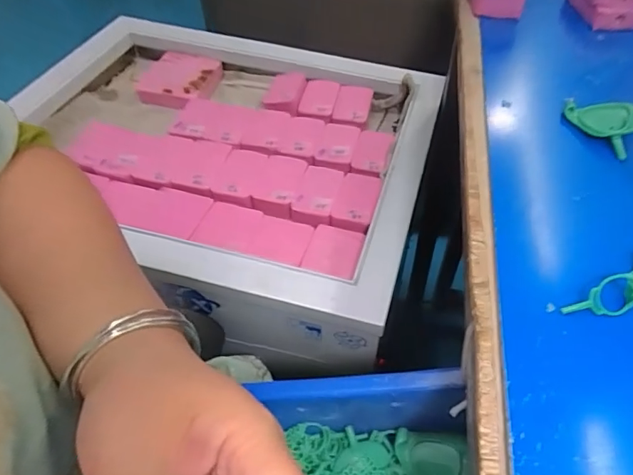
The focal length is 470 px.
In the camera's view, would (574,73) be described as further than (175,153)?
No

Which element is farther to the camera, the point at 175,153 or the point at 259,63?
the point at 259,63

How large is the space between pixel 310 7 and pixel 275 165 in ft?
1.458

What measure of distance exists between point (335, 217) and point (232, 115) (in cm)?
21.0

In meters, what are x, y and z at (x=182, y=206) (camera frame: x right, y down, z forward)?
(-0.143, -0.035, 0.528)

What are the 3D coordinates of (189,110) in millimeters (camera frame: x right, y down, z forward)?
(-158, -164, 611)

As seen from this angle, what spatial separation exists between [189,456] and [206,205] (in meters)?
0.382

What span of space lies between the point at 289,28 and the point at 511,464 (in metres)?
0.874

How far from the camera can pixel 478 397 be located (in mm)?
208

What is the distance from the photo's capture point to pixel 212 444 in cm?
16.7

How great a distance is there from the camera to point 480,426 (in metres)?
0.201

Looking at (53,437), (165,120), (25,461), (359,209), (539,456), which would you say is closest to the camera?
(539,456)

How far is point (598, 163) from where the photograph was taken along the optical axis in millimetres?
296

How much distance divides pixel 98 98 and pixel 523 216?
611mm

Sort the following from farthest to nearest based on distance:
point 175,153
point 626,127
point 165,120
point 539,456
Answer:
point 165,120 > point 175,153 > point 626,127 > point 539,456

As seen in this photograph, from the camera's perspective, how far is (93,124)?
59.2cm

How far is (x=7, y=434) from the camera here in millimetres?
197

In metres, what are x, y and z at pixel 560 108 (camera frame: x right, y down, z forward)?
(0.185, -0.099, 0.331)

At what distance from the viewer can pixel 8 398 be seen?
0.200 metres

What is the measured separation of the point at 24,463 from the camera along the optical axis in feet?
0.680

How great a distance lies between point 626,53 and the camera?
0.380 metres

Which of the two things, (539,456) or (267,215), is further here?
(267,215)

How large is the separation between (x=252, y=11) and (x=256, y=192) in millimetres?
504
